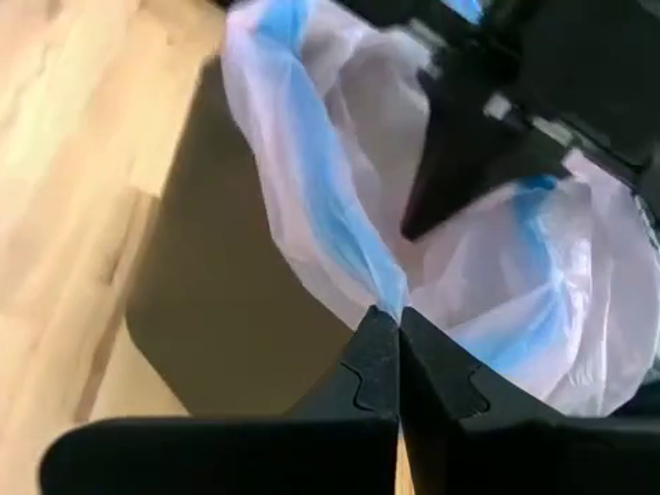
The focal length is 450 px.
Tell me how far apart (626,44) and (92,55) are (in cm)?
47.0

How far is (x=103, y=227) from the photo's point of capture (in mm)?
375

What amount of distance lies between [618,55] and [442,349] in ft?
0.366

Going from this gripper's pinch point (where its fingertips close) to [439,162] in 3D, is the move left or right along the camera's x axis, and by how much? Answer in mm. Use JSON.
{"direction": "right", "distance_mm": 31}

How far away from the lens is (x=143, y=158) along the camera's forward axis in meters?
0.428

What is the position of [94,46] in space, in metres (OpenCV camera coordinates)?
(-0.231, -0.198, 0.454)

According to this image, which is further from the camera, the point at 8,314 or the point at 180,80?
the point at 180,80

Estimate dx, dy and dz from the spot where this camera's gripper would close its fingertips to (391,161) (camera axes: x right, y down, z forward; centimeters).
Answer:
(1.3, -6.3, 11.4)

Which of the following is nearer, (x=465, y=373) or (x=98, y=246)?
(x=465, y=373)

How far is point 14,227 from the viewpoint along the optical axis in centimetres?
33.7

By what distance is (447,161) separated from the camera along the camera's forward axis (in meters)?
0.196

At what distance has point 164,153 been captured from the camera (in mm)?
444

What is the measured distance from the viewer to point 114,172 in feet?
1.323

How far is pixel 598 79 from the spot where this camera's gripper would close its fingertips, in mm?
102

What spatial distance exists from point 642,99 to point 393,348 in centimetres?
11.7

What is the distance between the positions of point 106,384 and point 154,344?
0.042m

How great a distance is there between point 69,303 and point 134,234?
78 mm

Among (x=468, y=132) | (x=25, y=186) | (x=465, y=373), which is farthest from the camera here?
(x=25, y=186)

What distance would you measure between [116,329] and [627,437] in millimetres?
366

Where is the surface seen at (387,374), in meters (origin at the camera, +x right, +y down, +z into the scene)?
(0.009, 0.020, 0.070)

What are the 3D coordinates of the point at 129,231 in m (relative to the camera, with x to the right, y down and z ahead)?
(-0.168, -0.013, 0.387)

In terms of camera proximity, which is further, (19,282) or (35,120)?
(35,120)

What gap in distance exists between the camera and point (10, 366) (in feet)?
0.977

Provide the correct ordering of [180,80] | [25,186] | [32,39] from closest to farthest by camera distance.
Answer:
1. [25,186]
2. [32,39]
3. [180,80]

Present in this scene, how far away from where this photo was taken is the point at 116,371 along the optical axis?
13.09 inches

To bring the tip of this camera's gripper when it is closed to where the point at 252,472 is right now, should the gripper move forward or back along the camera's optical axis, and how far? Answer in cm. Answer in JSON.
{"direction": "back", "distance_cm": 7.3}

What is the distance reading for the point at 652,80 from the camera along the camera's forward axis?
0.410 feet
